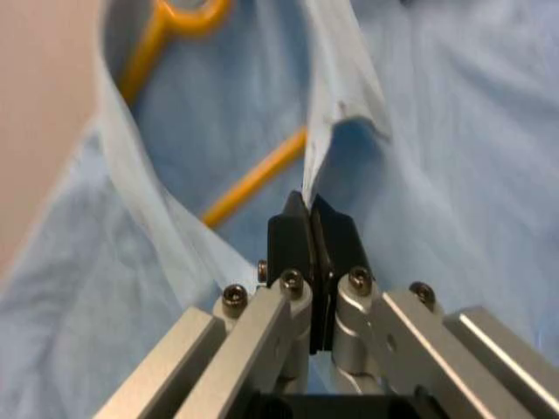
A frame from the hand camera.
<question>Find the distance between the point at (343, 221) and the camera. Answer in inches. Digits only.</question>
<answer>4.7</answer>
